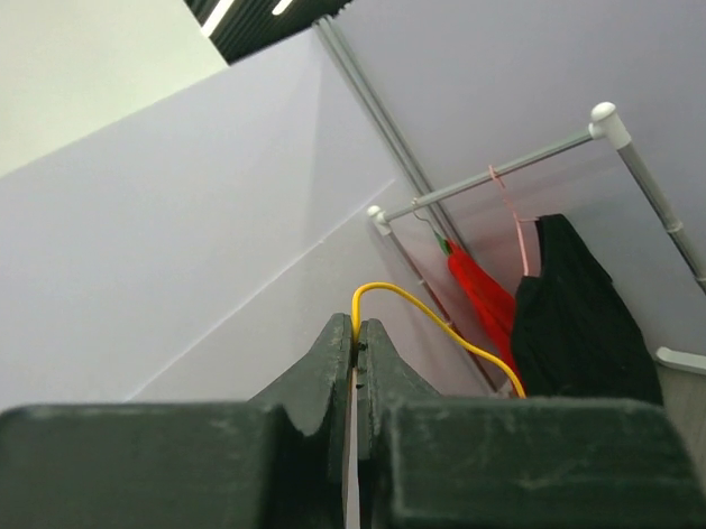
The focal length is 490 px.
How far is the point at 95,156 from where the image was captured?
0.738 meters

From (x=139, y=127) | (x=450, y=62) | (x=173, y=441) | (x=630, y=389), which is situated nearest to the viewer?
(x=173, y=441)

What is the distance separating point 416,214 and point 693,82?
0.550 m

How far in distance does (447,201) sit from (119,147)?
0.681m

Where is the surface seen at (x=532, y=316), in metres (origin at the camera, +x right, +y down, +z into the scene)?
(0.263, 0.076, 0.703)

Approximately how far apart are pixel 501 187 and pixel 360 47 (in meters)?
0.413

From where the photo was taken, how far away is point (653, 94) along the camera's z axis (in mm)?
729

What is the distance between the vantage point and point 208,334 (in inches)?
31.07

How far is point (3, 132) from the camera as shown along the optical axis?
2.517 ft

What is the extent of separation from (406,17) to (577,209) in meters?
0.486

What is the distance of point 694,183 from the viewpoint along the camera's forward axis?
0.767 meters

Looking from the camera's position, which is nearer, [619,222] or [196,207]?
[196,207]

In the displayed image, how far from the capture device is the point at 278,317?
0.865 m

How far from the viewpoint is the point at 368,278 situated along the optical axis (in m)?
0.994

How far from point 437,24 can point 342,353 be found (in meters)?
0.907

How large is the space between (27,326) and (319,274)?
46.9 cm

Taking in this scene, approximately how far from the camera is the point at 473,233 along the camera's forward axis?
1119mm

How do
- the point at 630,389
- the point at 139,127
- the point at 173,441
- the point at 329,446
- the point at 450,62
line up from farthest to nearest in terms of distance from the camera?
the point at 450,62 → the point at 630,389 → the point at 139,127 → the point at 329,446 → the point at 173,441

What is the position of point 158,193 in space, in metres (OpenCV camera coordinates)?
(-0.312, -0.114, 0.783)

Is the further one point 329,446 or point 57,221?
point 57,221

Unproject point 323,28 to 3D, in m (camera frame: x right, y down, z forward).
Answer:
(-0.061, -0.496, 1.019)

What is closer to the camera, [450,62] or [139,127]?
[139,127]

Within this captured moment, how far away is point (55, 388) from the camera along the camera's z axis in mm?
660
